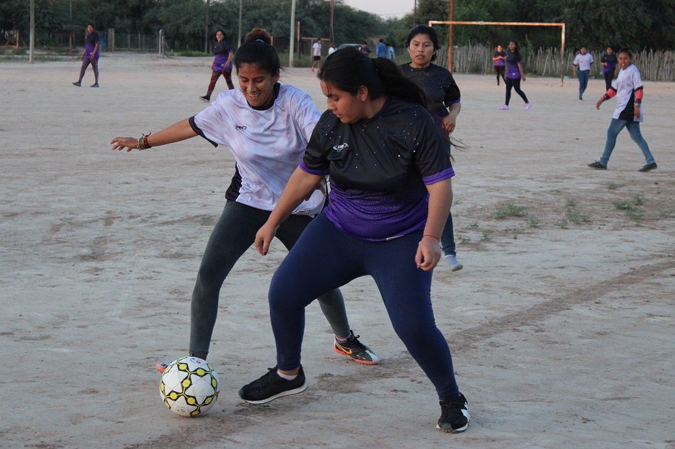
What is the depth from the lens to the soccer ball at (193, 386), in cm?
410.9
